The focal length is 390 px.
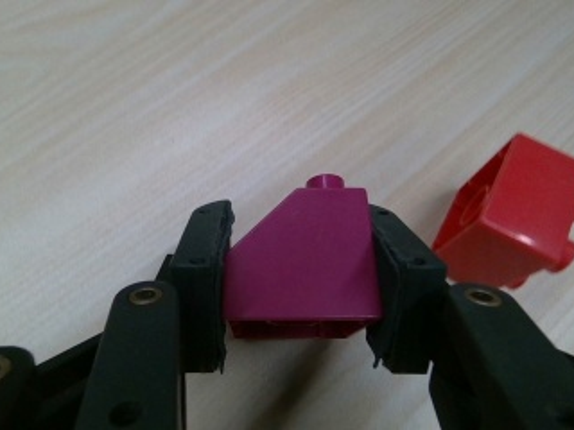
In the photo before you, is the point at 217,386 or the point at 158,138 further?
the point at 158,138

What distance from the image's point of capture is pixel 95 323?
10.6cm

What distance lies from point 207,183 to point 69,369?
0.249 ft

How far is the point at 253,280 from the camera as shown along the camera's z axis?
0.09m

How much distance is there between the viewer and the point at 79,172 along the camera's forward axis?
126 millimetres

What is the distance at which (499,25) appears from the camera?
17.3 cm

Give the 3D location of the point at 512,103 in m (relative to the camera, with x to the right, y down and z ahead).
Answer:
(0.085, -0.043, 0.154)

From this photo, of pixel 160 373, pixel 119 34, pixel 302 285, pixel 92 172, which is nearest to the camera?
pixel 160 373

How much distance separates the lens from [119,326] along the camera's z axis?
61 millimetres

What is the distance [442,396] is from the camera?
2.87 inches

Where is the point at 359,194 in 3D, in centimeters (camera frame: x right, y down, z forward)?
(1.8, -0.5, 9.8)

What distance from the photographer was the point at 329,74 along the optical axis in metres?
0.15

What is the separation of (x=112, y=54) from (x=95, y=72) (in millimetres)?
11

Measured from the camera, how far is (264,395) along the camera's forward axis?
0.336ft

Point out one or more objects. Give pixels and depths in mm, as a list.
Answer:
- red brick [515, 210]: 96 mm
- magenta sloped brick [304, 264]: 87 mm

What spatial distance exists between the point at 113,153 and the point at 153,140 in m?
0.01

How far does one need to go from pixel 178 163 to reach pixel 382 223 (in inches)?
2.85

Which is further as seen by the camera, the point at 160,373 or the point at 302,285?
the point at 302,285
